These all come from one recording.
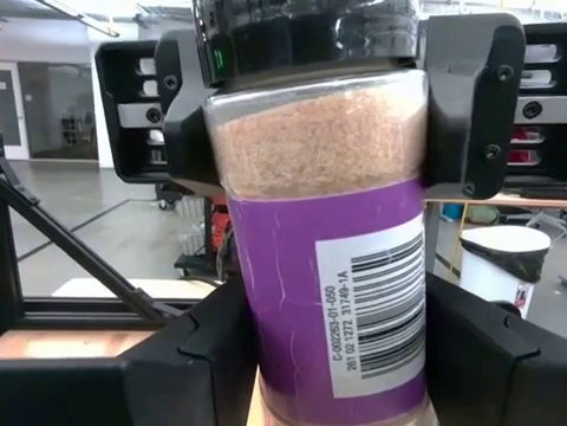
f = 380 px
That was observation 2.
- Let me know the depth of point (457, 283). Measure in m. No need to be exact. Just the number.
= 2.7
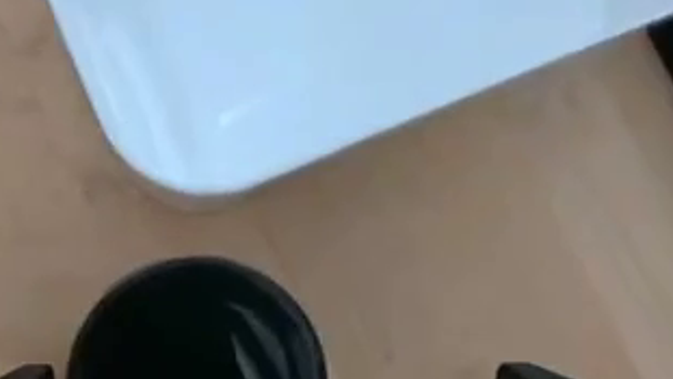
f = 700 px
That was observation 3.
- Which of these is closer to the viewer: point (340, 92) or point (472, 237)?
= point (340, 92)
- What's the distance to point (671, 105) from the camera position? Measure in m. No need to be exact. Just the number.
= 0.3
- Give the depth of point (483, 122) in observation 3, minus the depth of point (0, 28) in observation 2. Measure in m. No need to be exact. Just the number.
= -4.5
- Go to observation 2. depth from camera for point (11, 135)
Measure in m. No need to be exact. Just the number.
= 5.2
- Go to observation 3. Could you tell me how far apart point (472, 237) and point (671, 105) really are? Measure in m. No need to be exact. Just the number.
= 0.1
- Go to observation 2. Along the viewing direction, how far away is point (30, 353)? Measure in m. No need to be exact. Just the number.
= 0.5
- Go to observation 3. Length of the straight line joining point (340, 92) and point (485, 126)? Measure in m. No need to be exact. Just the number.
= 0.1
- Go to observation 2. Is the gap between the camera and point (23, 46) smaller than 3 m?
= no
